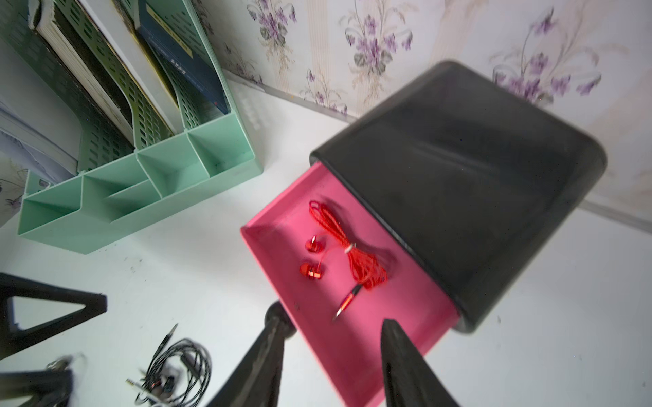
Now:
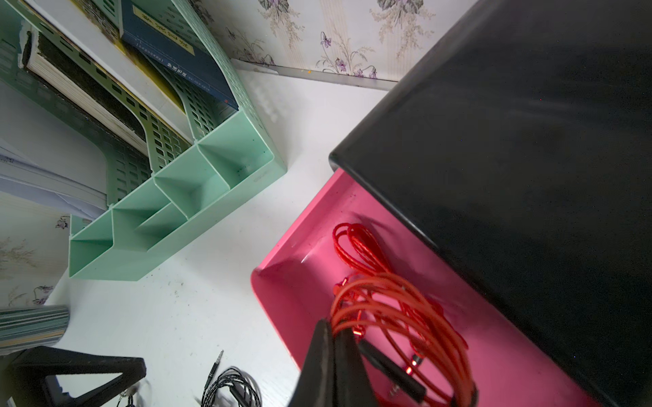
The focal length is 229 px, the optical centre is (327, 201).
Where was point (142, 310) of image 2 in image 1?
[88, 283]
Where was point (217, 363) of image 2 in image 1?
[169, 335]
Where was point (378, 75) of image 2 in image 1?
[348, 112]
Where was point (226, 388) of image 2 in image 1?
[176, 357]
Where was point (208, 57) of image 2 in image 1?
[204, 63]
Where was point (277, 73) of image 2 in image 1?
[264, 91]
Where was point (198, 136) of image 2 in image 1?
[188, 126]
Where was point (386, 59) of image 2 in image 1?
[356, 102]
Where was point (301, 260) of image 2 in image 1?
[277, 228]
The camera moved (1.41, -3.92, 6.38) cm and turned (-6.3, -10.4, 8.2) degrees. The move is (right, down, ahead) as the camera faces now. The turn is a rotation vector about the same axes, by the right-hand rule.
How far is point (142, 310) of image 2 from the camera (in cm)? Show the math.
In image 1: (88, 283)
Lens distortion: small, but non-square pixels can throw off triangulation
Depth ≈ 37.1 cm
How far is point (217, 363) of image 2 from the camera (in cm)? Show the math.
In image 1: (169, 335)
Lens distortion: small, but non-square pixels can throw off triangulation
Depth ≈ 30.4 cm
